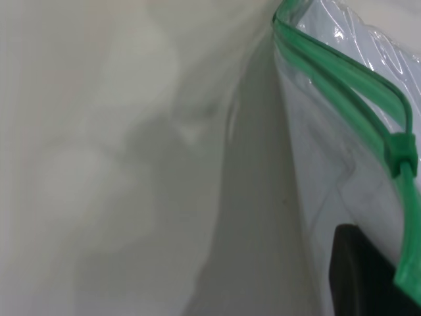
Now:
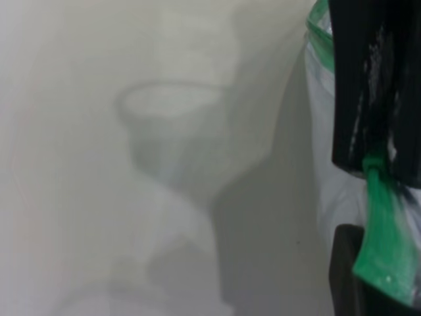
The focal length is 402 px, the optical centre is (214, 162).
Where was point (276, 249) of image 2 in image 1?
[258, 204]
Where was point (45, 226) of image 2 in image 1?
[33, 130]
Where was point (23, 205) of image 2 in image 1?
[13, 104]
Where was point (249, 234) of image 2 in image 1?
[235, 184]
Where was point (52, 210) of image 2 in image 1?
[43, 116]
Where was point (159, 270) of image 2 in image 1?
[142, 198]
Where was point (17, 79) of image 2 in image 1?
out of view
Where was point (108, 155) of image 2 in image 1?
[109, 77]
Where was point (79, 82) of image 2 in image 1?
out of view
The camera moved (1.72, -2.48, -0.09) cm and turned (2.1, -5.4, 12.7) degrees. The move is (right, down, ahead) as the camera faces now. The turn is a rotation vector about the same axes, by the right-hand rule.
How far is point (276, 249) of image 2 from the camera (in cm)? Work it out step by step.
Same point in image 1: (258, 204)
Lens distortion: small
Without the rotation = (258, 204) rotated by (-2.1, 5.4, -12.7) degrees = (307, 204)
Disparity in y = 204 - 249 = -45 px
Pixels from centre = 204 - 162 = 42 px
Depth = (focal length · move down - pixels from centre · move ahead) / disparity = (402 · (-2.48) - 42 · (-0.09)) / (-45) = (-996.96 - (-3.78)) / (-45) = -993.18 / (-45) = 22.1 cm
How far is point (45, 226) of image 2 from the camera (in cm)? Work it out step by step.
Same point in image 1: (33, 130)
Lens distortion: small
Without the rotation = (33, 130) rotated by (-2.1, 5.4, -12.7) degrees = (76, 181)
Disparity in y = 181 - 226 = -45 px
Pixels from centre = 181 - 162 = 19 px
Depth = (focal length · move down - pixels from centre · move ahead) / disparity = (402 · (-2.48) - 19 · (-0.09)) / (-45) = (-996.96 - (-1.71)) / (-45) = -995.25 / (-45) = 22.1 cm
